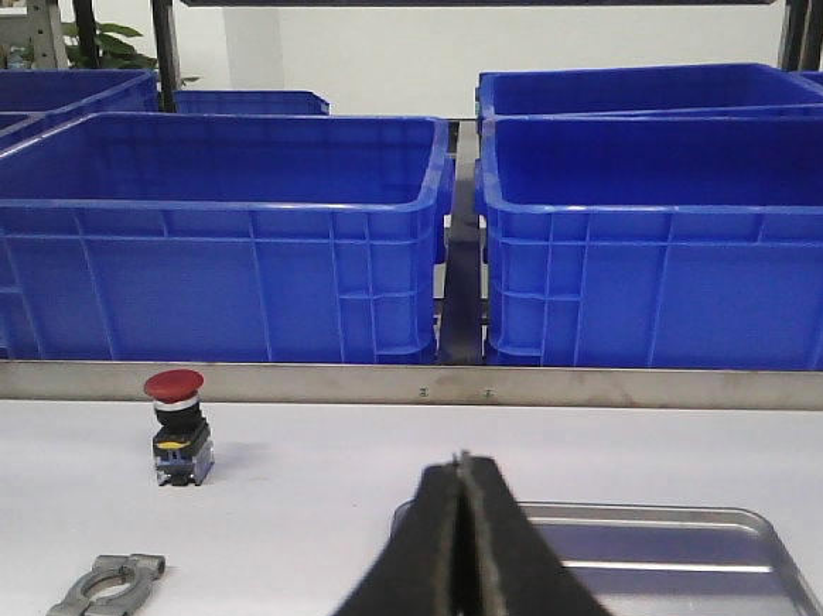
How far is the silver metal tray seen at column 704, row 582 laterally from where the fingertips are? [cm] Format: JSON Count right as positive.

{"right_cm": 14.0}

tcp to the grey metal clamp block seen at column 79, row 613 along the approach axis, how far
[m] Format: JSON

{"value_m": 0.186}

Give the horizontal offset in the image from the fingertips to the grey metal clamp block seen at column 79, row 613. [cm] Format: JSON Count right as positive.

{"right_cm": -19.3}

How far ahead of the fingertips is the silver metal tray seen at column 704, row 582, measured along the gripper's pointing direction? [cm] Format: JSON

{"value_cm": 22.2}

